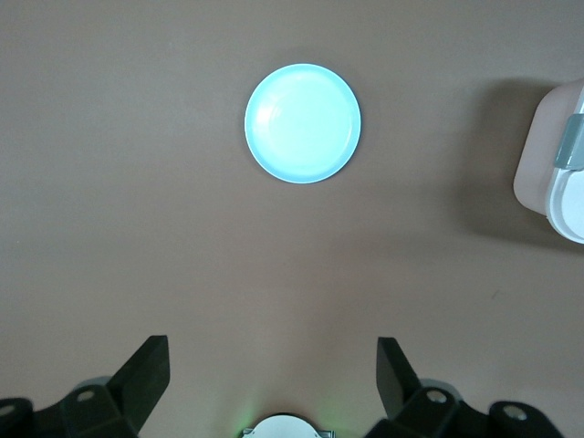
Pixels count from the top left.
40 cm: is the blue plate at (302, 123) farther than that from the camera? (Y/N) Y
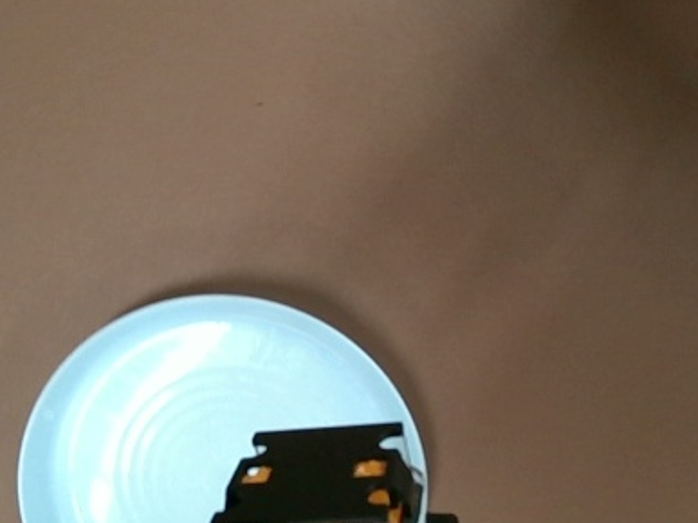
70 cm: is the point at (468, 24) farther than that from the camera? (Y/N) N
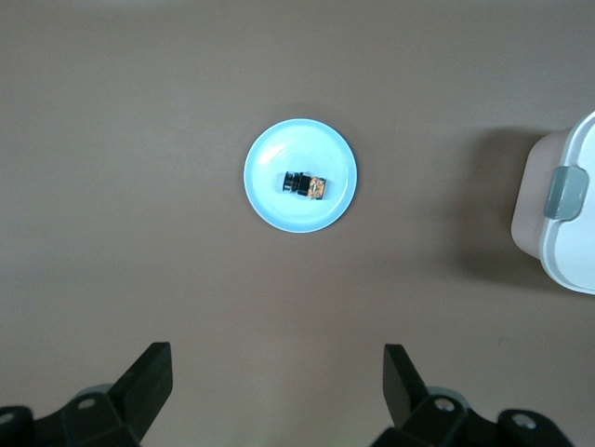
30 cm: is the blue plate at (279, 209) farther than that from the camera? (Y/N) Y
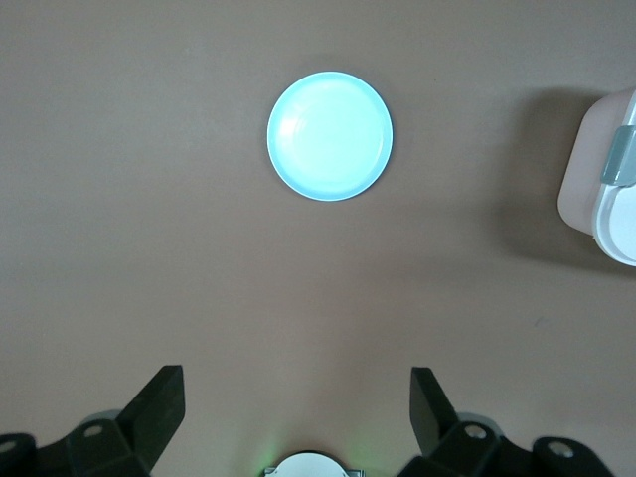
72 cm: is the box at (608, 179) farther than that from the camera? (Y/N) N
